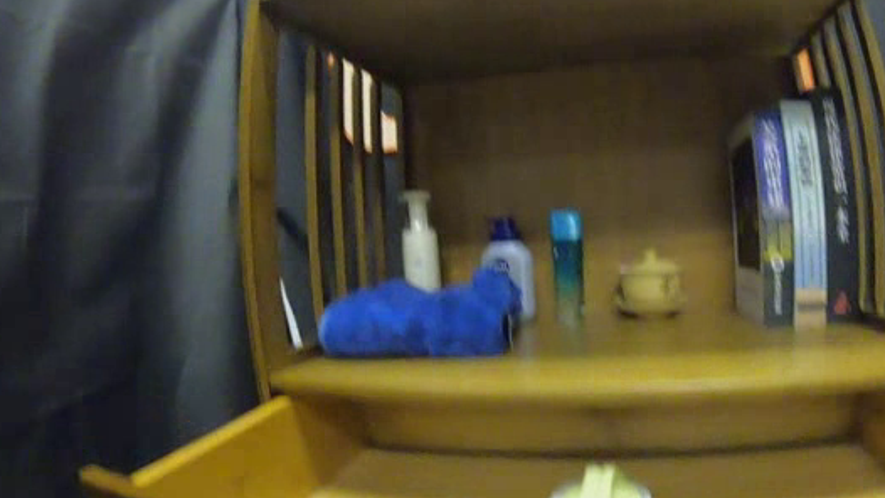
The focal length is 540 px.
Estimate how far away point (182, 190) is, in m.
1.05
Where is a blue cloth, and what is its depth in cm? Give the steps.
Pixel: (392, 322)
Endpoints: (325, 312), (517, 312)
Apparent size = 517 - 325 = 192 px
Actual size ≈ 17.3 cm
Distance = focal length * actual size / apparent size = 540 * 17.3 / 192 = 48.7 cm
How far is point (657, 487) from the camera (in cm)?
40.1
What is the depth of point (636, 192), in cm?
67.5
